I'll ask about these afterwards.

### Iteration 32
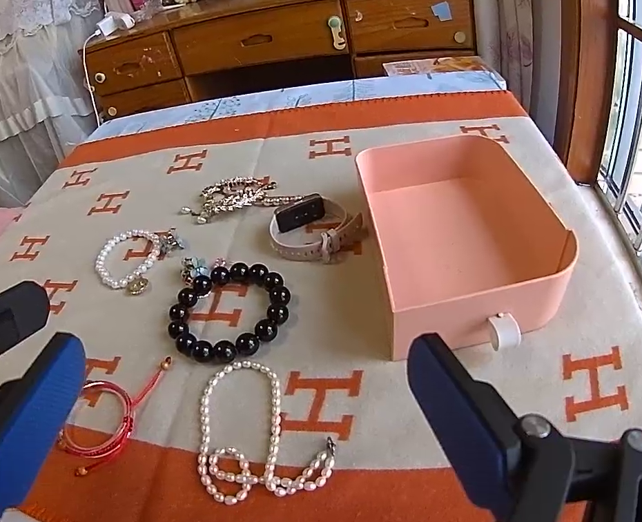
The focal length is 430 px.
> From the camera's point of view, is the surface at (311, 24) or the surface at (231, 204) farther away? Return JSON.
{"estimate": "surface at (311, 24)"}
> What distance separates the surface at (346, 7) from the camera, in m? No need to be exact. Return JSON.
{"estimate_m": 0.93}

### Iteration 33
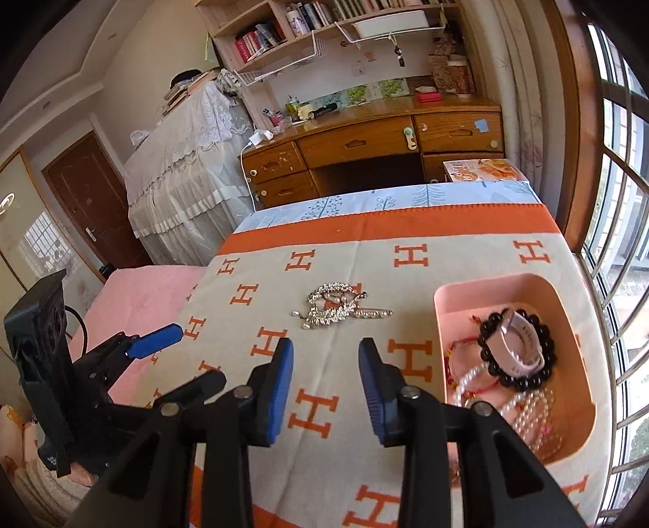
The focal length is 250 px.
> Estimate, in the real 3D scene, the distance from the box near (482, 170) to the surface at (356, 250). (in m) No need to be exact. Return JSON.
{"estimate_m": 0.55}
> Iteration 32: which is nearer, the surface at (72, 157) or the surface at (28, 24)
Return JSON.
{"estimate": "surface at (72, 157)"}
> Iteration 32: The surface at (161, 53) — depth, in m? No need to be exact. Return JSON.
{"estimate_m": 1.05}
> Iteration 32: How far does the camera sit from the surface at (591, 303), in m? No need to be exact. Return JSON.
{"estimate_m": 0.25}
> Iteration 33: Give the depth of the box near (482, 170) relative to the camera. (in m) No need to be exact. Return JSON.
{"estimate_m": 0.58}
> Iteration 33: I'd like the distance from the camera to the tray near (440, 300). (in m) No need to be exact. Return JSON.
{"estimate_m": 0.22}
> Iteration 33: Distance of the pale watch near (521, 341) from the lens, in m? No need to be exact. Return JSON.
{"estimate_m": 0.18}
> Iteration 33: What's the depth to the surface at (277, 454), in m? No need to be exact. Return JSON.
{"estimate_m": 0.20}
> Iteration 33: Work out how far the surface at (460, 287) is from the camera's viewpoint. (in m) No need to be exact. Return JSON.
{"estimate_m": 0.21}
